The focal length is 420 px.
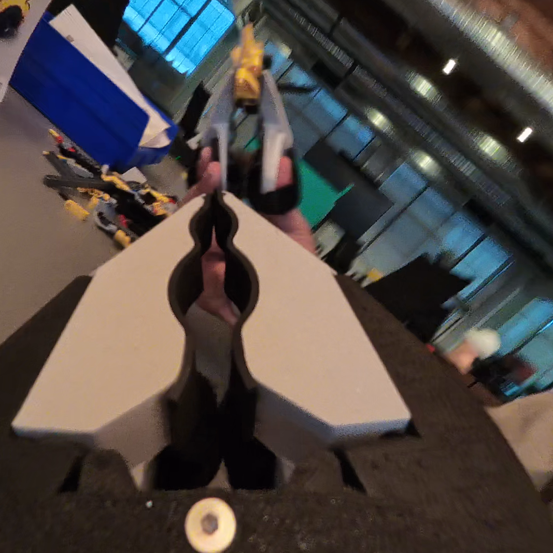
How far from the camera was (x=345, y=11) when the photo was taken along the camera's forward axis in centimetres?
480.4

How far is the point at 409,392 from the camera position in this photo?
76 millimetres

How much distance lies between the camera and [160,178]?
77.1 centimetres

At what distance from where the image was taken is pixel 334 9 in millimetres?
4821

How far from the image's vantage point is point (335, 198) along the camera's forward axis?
1562 mm

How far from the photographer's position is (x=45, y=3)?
0.409 m

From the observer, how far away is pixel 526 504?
6.5 centimetres

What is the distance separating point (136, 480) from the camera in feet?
0.191

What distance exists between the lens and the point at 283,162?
0.311m
